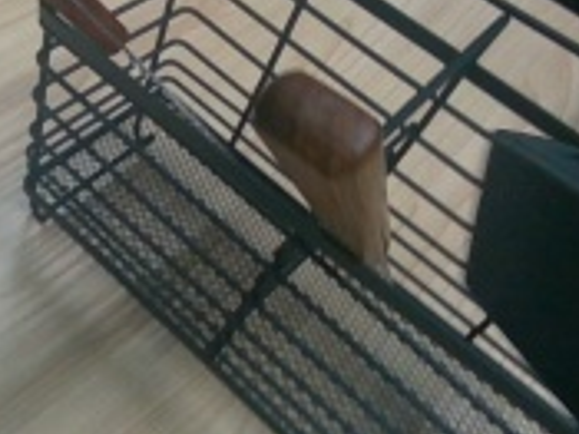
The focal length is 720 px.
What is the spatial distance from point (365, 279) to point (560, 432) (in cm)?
4.6

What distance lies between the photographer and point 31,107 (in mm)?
313

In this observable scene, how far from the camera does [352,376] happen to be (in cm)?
29.6

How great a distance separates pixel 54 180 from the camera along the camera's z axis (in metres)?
0.29

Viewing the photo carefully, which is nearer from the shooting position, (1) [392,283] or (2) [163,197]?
(1) [392,283]

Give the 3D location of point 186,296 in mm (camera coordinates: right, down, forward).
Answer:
(-42, 32, 289)

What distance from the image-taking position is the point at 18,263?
0.890ft

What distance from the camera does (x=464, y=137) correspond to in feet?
1.30

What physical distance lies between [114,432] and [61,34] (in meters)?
0.14

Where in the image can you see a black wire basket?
(292, 296)

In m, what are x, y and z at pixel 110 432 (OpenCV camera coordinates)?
(-0.063, 0.075, 0.251)

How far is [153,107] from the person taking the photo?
178mm

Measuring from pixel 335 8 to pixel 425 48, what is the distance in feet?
0.71

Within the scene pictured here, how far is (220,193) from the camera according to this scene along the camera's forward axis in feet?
1.05

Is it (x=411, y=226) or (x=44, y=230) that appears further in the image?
(x=411, y=226)

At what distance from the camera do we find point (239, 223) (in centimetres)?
31.7

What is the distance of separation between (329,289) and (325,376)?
3.8 cm

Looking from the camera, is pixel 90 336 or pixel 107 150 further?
pixel 107 150
